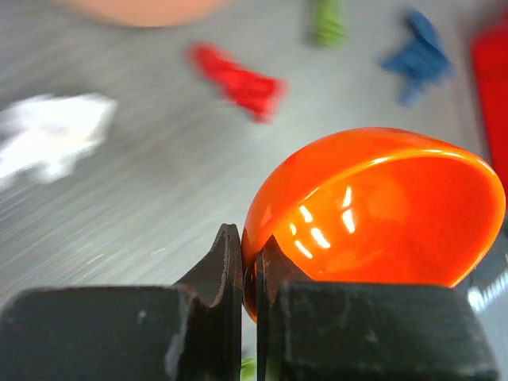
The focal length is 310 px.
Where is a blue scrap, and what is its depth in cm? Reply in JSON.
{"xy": [422, 61], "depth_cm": 35.3}
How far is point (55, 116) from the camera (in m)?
0.238
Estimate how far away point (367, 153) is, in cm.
9.9
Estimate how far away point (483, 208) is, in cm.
13.2
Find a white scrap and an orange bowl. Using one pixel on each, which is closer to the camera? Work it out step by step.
White scrap: pixel (50, 131), depth: about 23.8 cm
Orange bowl: pixel (379, 205), depth: about 16.4 cm
Comparison: 16.4 < 23.8
Closer to the camera: orange bowl
